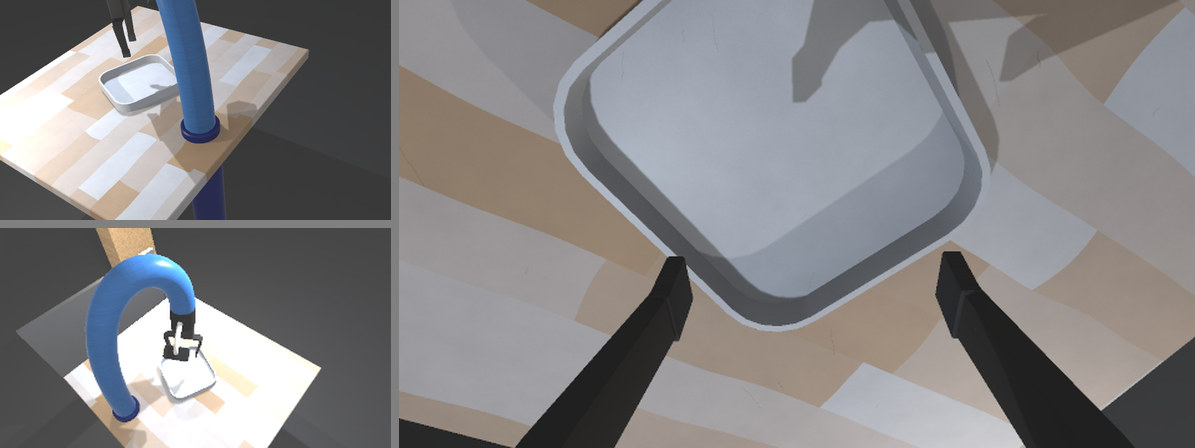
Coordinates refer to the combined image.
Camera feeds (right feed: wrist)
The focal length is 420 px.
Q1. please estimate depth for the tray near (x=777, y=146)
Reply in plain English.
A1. Seen from the camera, the tray near (x=777, y=146) lies at a depth of 23.2 cm.

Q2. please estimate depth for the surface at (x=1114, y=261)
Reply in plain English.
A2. Seen from the camera, the surface at (x=1114, y=261) lies at a depth of 29.1 cm.

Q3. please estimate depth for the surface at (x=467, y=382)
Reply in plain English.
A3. Seen from the camera, the surface at (x=467, y=382) lies at a depth of 29.8 cm.

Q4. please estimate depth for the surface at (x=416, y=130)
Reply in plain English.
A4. Seen from the camera, the surface at (x=416, y=130) lies at a depth of 21.7 cm.

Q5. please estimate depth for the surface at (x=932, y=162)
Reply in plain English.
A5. Seen from the camera, the surface at (x=932, y=162) lies at a depth of 24.3 cm.

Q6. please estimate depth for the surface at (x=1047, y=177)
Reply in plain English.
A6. Seen from the camera, the surface at (x=1047, y=177) lies at a depth of 25.7 cm.

